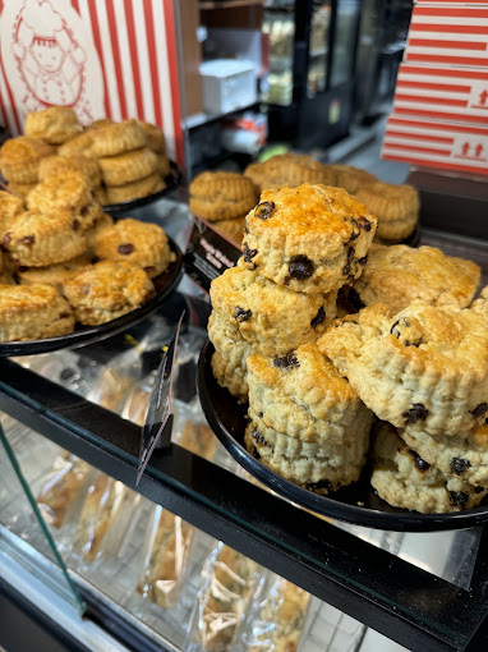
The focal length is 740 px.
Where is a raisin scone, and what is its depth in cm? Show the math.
Location: (308, 238)
Edges: (244, 237), (372, 239)
Size in pixels = sqrt((372 - 244)**2 + (239 - 237)**2) = 128 px
Real size ~ 7.0 cm
Distance from the camera = focal length * real size / size in pixels = 740 * 7.0 / 128 = 40.5 cm
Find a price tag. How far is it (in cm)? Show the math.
Location: (208, 255)
Edges: (208, 224), (208, 290)
Size in pixels = 290 - 224 = 66 px
Real size ~ 4.6 cm
Distance from the camera = focal length * real size / size in pixels = 740 * 4.6 / 66 = 51.6 cm
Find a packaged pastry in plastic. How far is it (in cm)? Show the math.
Location: (165, 558)
Edges: (159, 604), (170, 512)
Size in pixels = sqrt((170 - 159)**2 + (604 - 512)**2) = 93 px
Real size ~ 8.0 cm
Distance from the camera = focal length * real size / size in pixels = 740 * 8.0 / 93 = 63.7 cm
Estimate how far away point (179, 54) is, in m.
0.718
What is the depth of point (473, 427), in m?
0.388
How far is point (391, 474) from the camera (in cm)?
41.7
